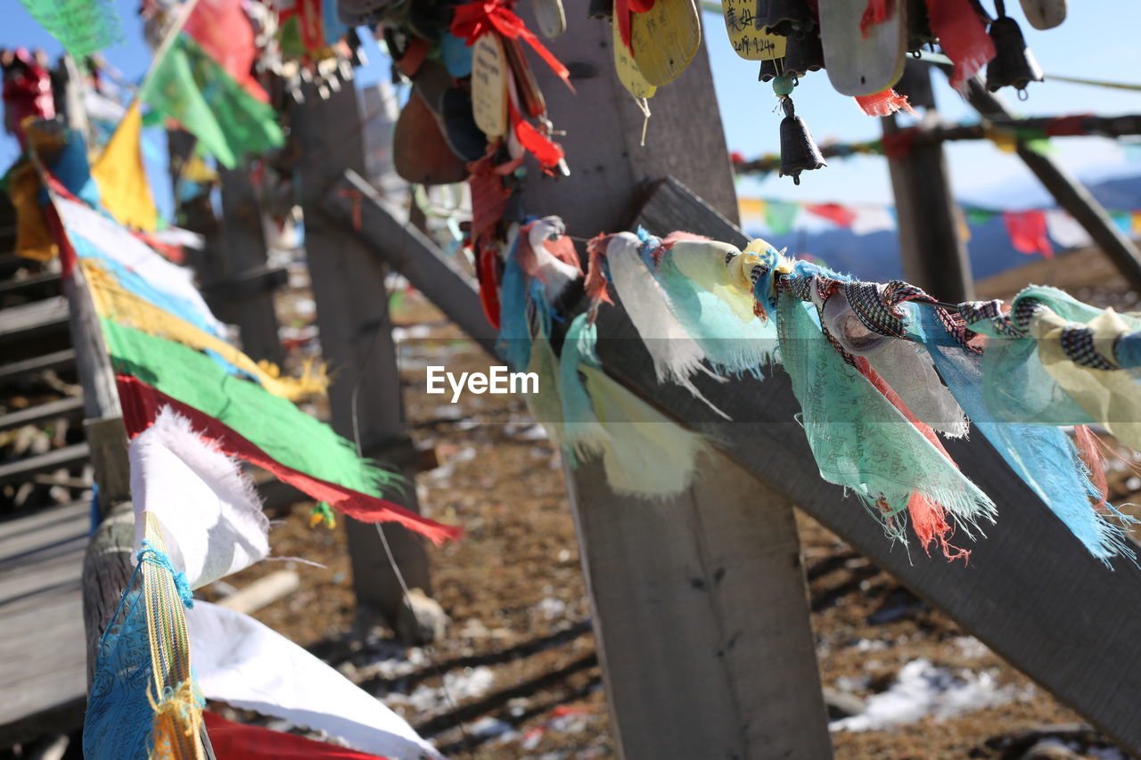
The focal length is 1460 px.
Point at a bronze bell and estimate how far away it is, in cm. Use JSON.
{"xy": [797, 145], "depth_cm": 97.5}
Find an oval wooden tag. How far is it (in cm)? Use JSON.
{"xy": [488, 85], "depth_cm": 125.0}
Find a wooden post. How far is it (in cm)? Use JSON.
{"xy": [359, 346], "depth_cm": 276.0}
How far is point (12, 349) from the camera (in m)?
3.01
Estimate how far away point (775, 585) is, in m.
1.30
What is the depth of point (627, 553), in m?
1.30
